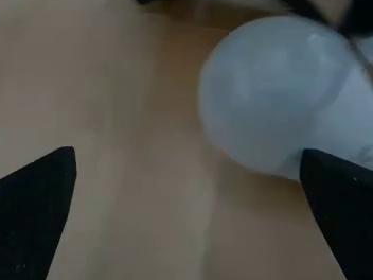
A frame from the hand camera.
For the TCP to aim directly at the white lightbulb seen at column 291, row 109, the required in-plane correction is 30 millimetres right and 18 millimetres up.
